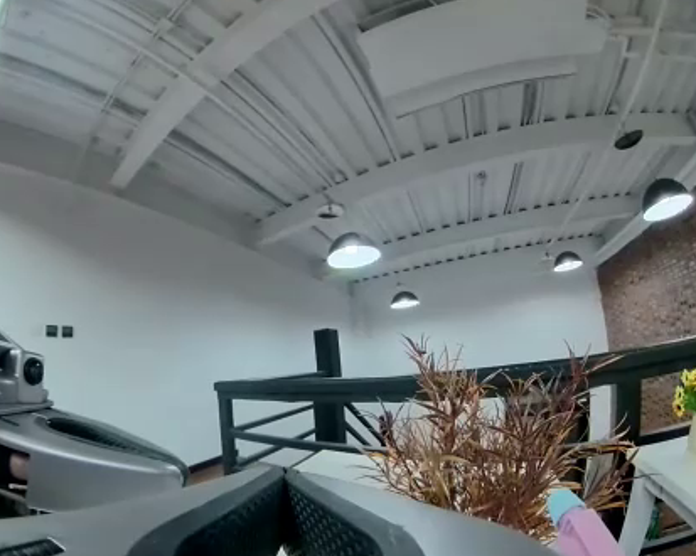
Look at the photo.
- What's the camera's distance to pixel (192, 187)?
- About 2.48 m
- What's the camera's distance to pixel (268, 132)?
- About 2.13 m
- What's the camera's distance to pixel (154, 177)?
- About 2.17 m
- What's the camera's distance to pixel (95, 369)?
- About 1.34 m
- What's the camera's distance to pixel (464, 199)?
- About 3.48 m
